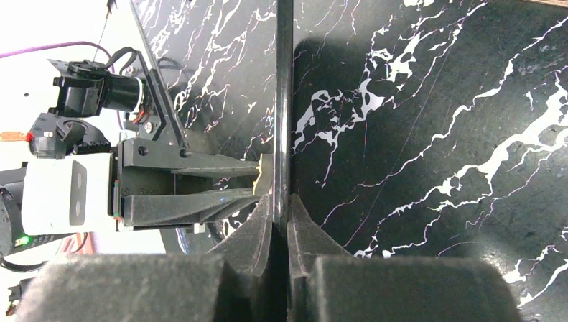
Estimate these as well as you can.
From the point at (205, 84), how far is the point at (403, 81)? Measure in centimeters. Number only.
27.9
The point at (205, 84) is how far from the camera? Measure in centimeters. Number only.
42.9
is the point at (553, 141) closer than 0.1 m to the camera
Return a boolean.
False
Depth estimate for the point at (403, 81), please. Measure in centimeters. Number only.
23.9
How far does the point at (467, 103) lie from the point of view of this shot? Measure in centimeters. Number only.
20.8
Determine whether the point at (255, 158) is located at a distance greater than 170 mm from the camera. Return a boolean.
True
